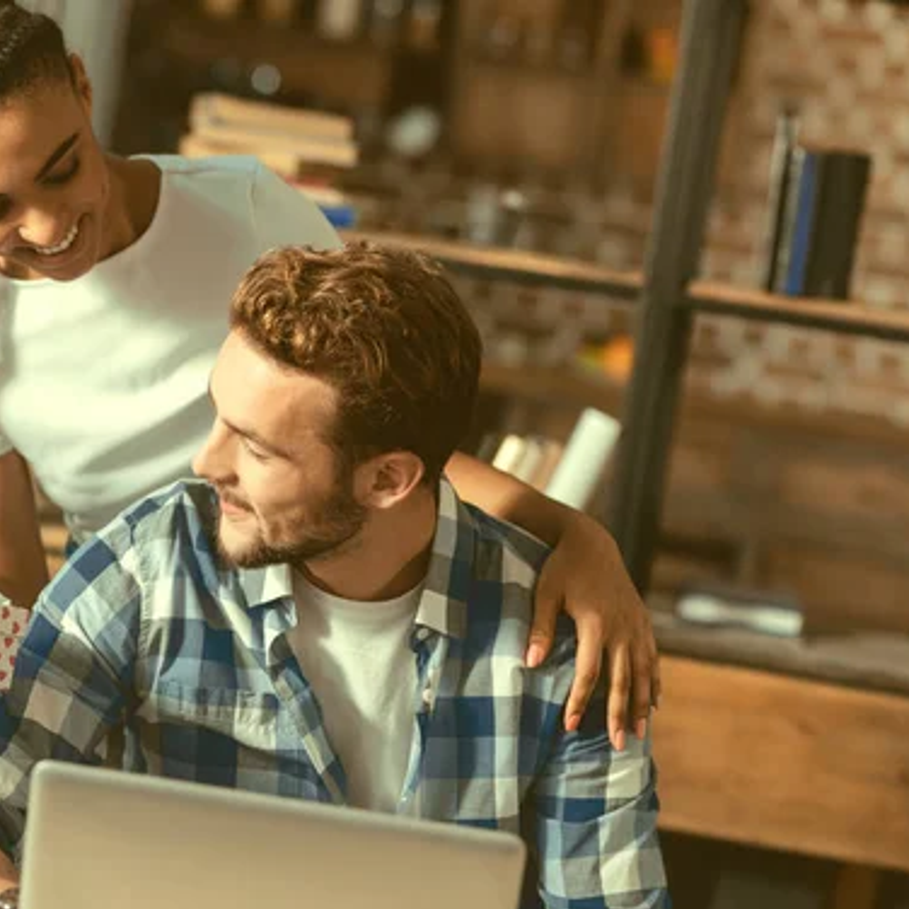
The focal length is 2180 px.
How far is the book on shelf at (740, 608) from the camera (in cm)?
321.5
